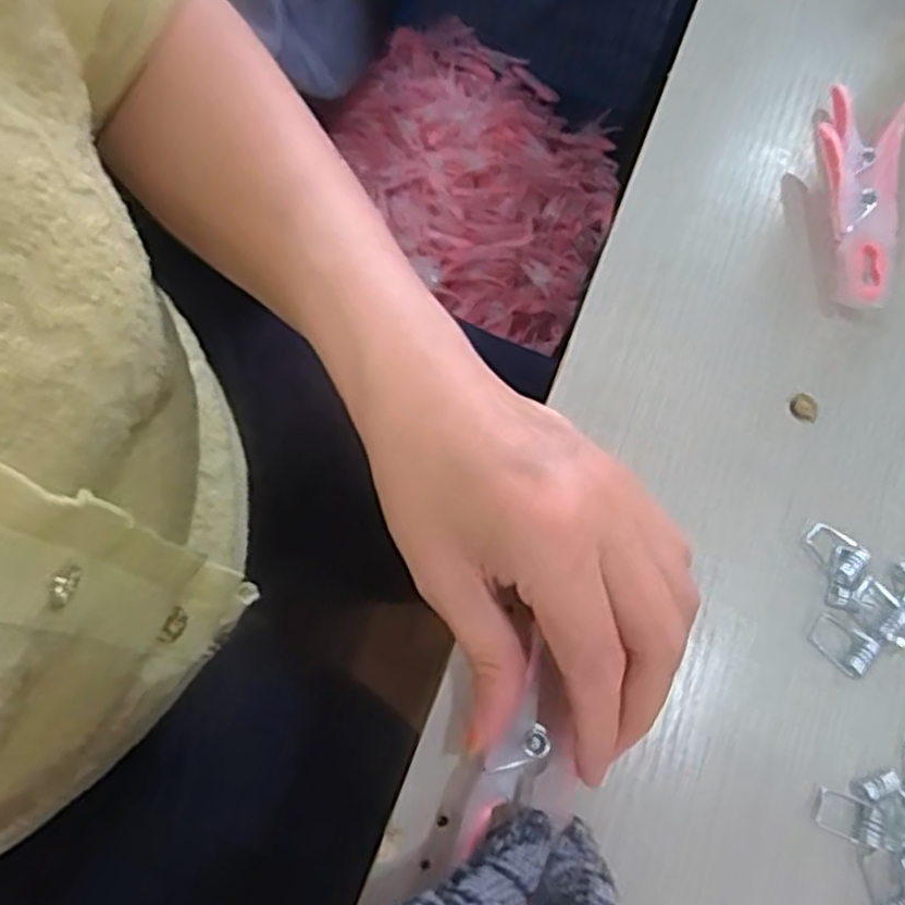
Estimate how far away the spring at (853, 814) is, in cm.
26.8
